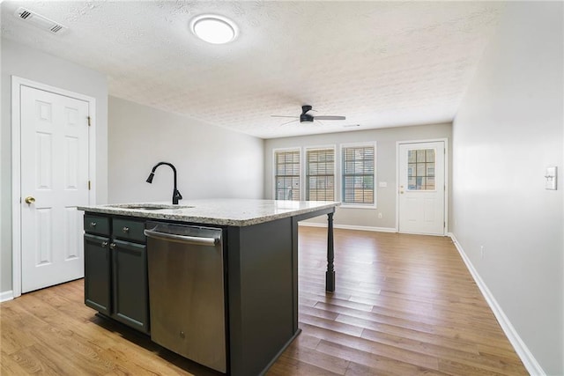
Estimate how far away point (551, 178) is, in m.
1.318
